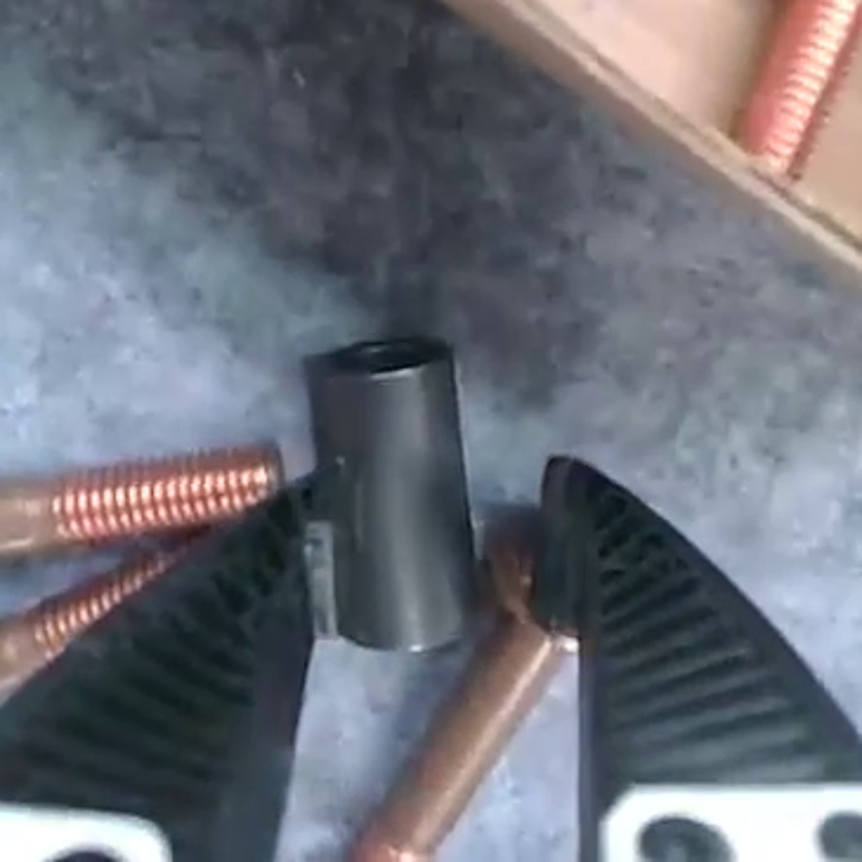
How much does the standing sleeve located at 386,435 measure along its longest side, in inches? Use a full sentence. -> Tip to tip, the standing sleeve located at 386,435 measures about 1.3 in.
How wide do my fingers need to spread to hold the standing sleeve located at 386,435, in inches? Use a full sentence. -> The true width of the standing sleeve located at 386,435 is 0.7 in.
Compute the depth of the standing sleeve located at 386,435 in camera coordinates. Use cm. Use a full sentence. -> The standing sleeve located at 386,435 is at a depth of 10.9 cm.
